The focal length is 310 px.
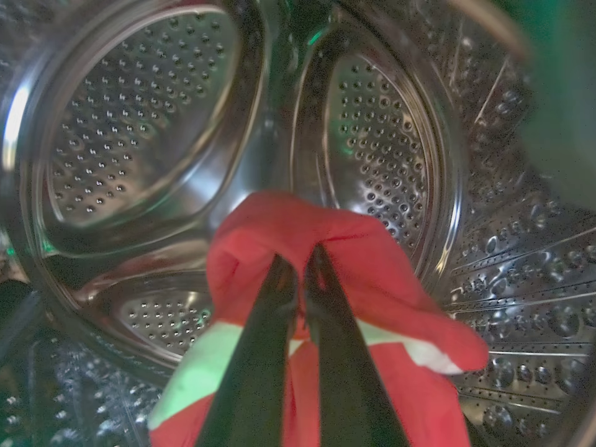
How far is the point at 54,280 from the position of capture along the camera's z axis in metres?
0.332

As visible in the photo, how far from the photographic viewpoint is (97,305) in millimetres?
361

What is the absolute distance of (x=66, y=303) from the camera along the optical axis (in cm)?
34.4

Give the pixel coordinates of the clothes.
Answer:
(377, 261)

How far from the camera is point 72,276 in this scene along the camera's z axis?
34.5 cm
